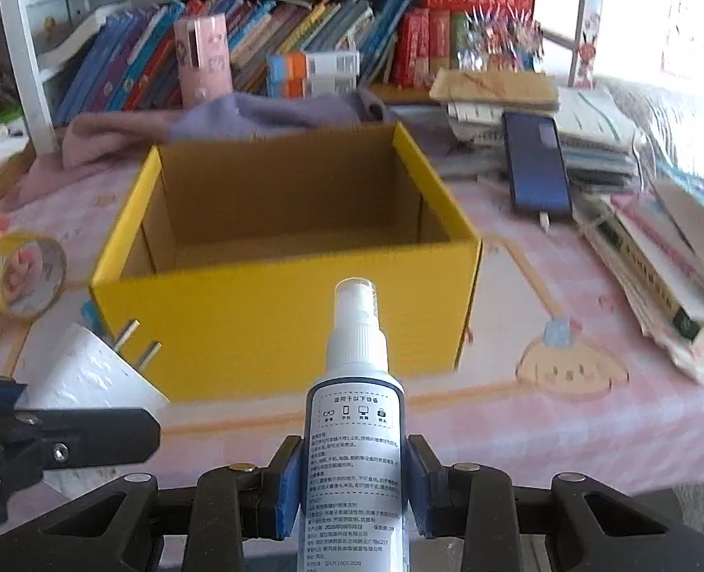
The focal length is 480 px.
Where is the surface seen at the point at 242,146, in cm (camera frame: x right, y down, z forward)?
(-10.4, -13.5, 44.1)

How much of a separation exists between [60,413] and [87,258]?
440 mm

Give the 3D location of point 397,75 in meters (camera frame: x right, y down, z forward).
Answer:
(0.081, -0.386, 0.816)

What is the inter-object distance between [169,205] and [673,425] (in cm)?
52.8

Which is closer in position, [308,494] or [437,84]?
[308,494]

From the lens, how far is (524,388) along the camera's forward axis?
1.152 feet

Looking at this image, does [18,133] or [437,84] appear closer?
[437,84]

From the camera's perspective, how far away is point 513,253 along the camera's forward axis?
490 millimetres

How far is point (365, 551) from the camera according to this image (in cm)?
10.4

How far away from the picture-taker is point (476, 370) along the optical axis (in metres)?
0.366

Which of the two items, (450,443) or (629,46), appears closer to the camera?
(450,443)

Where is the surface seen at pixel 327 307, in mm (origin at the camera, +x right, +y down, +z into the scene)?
(-15, 13, 302)

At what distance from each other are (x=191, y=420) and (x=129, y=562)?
28.7cm

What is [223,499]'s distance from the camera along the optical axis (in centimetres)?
7.8

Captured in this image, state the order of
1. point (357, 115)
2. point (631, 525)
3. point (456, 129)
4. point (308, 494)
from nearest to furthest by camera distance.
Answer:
1. point (631, 525)
2. point (308, 494)
3. point (456, 129)
4. point (357, 115)

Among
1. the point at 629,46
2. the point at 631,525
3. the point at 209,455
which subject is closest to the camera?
the point at 631,525

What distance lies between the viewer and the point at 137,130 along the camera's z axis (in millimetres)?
645

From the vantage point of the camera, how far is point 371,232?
51.3cm

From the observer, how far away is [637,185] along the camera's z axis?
64.6cm

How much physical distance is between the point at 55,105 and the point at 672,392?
1.000 m

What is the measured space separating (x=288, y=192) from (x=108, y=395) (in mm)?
367

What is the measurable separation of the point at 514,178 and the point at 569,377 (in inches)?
11.07

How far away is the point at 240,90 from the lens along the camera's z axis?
30.63 inches
